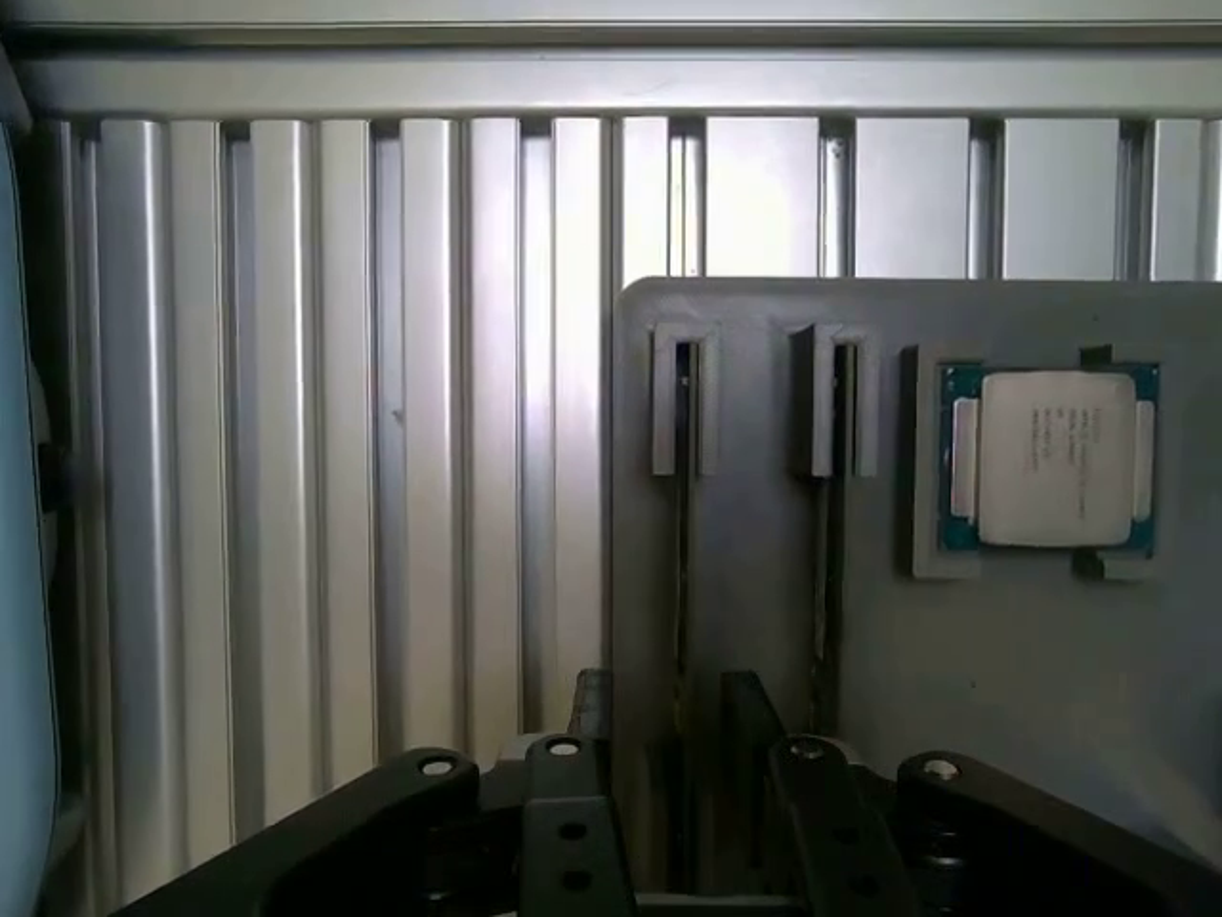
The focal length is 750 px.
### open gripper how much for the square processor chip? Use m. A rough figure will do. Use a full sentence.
In reality, the square processor chip is 0.05 metres wide.

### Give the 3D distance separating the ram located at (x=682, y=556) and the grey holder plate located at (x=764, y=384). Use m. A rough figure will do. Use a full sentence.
The actual distance between the ram and the grey holder plate is close to 0.05 metres.

